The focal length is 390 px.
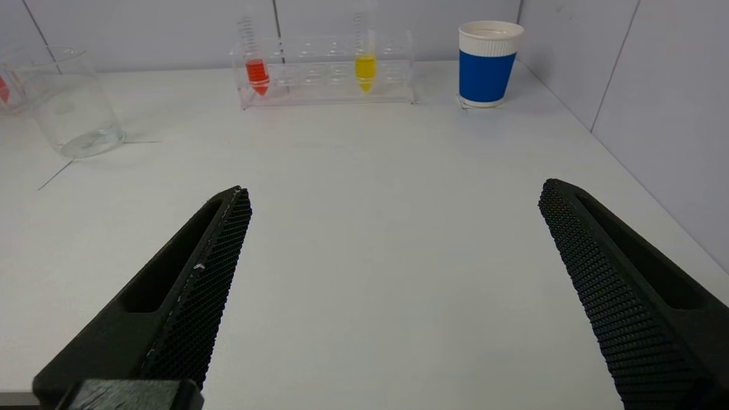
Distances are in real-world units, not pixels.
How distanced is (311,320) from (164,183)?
0.779 ft

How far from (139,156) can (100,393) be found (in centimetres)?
44.1

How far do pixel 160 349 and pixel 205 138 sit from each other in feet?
1.425

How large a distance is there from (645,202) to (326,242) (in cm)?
28.3

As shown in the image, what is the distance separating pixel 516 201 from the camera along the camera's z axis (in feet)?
1.134

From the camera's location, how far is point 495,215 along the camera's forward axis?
1.087ft

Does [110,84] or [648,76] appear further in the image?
[110,84]

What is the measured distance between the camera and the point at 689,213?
1.002ft

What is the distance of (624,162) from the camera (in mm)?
383

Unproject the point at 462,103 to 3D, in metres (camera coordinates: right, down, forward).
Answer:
(0.130, -0.135, 0.512)

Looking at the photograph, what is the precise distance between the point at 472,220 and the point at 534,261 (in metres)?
0.061

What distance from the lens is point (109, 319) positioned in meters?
0.074

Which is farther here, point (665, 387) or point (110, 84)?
point (110, 84)

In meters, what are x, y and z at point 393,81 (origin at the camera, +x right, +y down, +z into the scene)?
(0.043, -0.181, 0.570)

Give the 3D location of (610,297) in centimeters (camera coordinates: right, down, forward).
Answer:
(5.6, 2.1, 8.6)

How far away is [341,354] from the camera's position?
0.232 m

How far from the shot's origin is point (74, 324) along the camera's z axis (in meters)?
0.256

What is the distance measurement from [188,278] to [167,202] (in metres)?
0.316

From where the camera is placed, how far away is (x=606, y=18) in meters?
0.406

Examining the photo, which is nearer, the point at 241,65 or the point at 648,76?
the point at 648,76

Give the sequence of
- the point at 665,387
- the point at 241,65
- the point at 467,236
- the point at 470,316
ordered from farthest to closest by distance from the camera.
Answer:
the point at 241,65, the point at 467,236, the point at 470,316, the point at 665,387

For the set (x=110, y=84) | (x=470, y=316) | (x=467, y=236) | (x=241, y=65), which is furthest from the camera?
(x=110, y=84)

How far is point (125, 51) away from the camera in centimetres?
66.3
